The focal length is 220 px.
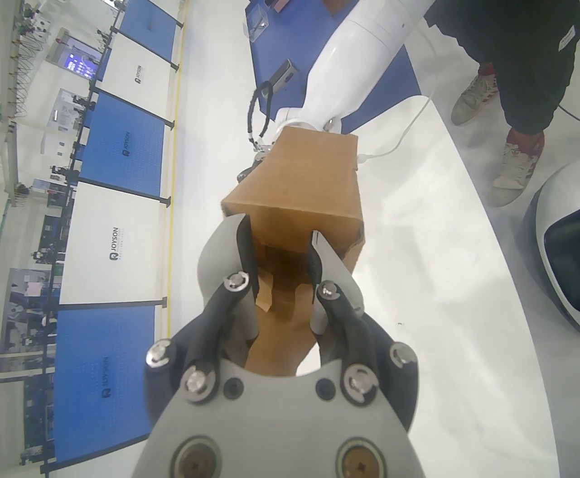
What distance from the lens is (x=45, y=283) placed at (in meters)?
2.177

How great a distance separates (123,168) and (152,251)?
1.190m

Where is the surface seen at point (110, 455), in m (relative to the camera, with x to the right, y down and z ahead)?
(-1.803, 2.273, 2.010)

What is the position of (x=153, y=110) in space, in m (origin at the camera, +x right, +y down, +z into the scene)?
(-2.079, -2.081, 3.382)

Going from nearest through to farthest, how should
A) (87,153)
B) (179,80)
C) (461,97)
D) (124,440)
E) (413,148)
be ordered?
(413,148)
(461,97)
(124,440)
(87,153)
(179,80)

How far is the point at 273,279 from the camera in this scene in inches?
6.15

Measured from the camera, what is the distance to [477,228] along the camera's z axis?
0.401m

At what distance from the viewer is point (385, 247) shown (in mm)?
512

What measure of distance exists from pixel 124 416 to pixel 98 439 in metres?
0.301

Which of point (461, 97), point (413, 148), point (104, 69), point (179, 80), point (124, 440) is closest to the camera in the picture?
point (413, 148)

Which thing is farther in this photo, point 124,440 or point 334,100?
point 124,440

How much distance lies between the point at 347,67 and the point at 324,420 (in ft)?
1.205

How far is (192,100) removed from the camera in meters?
3.306

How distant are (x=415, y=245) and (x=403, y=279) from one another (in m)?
0.082

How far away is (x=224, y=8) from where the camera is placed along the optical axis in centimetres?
307.9

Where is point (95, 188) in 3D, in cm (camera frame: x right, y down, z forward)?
(-230.8, -62.9, 257.1)

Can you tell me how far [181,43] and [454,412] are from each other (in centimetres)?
598.3

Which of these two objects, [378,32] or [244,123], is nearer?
[378,32]

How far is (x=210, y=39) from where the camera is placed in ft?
10.606

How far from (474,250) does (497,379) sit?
23.2 centimetres

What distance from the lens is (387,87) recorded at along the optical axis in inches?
22.27

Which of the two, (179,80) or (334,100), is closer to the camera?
(334,100)

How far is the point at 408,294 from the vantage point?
466 millimetres
